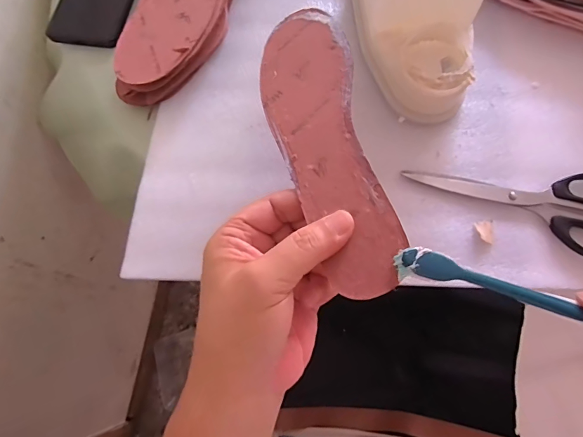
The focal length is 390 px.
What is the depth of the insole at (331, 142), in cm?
26.9
